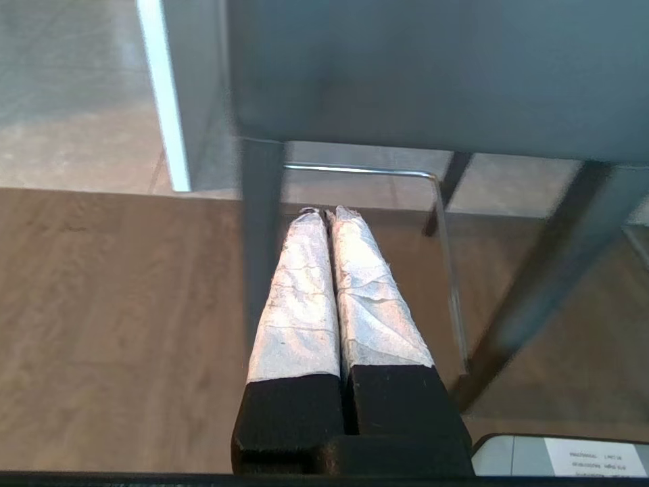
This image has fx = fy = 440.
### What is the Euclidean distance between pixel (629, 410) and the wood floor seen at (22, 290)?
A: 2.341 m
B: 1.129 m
B

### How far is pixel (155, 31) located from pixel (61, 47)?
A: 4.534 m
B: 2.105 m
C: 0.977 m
C

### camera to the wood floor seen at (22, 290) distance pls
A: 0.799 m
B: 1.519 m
A

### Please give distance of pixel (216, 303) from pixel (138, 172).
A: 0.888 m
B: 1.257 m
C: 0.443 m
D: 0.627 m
C

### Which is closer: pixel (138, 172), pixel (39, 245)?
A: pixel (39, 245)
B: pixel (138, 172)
A

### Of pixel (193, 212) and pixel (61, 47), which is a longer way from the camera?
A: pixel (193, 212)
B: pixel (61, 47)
B

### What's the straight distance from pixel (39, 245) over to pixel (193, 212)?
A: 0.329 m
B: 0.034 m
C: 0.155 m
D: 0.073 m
A

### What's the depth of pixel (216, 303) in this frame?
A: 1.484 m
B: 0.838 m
B

